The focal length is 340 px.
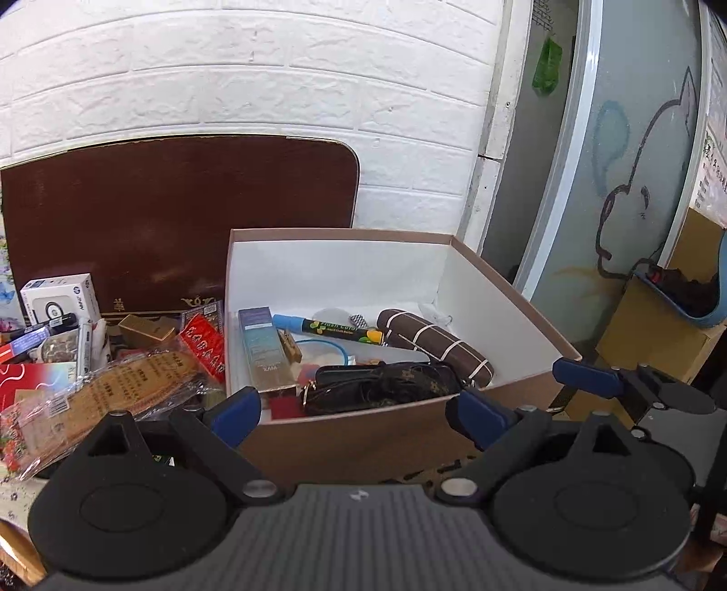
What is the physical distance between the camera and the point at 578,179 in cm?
53.8

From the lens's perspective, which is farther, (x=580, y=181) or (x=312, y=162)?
(x=580, y=181)

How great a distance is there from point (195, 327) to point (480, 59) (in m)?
0.545

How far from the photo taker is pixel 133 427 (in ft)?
0.251

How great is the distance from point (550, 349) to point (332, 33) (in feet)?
1.486

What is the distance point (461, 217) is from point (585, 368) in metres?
0.396

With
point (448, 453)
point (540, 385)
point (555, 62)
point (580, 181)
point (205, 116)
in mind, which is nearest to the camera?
point (540, 385)

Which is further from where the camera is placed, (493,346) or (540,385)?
(493,346)

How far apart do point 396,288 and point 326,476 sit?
31.2 centimetres

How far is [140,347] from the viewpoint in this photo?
33.7 centimetres

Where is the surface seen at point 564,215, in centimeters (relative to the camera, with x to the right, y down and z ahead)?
(41.5, -18.9, 57.7)

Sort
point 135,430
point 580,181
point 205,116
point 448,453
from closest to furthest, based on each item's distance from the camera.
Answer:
point 135,430, point 448,453, point 205,116, point 580,181

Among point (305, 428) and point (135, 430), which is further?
point (305, 428)

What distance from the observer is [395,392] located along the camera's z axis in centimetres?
28.0

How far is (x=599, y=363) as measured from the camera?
2.888 ft

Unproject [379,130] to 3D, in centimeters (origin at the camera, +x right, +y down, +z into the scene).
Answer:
(2.7, -24.3, 41.7)

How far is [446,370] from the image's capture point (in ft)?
1.131

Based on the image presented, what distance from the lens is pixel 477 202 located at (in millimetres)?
509

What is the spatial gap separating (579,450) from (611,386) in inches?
6.04

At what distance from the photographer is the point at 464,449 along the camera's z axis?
11.11 inches

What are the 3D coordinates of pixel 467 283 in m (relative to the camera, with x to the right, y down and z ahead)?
(0.148, -0.034, 0.447)

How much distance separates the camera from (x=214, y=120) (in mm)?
340

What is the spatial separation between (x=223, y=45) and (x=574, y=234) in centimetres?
73.2
